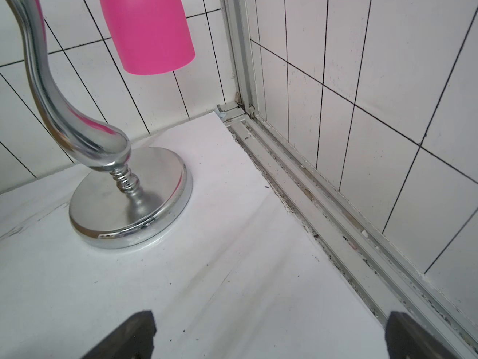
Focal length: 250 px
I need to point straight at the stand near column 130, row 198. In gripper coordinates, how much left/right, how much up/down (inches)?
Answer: 6.9 in to the left, then 2.3 in down
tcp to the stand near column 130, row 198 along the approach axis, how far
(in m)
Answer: Approx. 0.197 m
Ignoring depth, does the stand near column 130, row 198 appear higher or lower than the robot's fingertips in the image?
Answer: Higher
